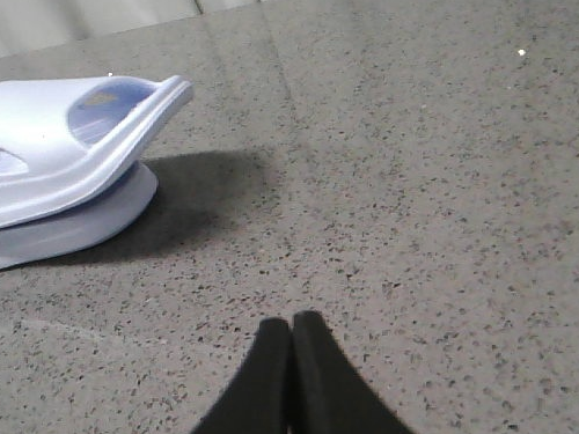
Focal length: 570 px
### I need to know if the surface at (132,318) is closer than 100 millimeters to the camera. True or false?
False.

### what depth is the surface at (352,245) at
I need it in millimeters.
268

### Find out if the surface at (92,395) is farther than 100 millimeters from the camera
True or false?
True.

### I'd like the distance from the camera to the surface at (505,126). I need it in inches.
12

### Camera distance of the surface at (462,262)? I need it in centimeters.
24

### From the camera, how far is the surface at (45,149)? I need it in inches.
11

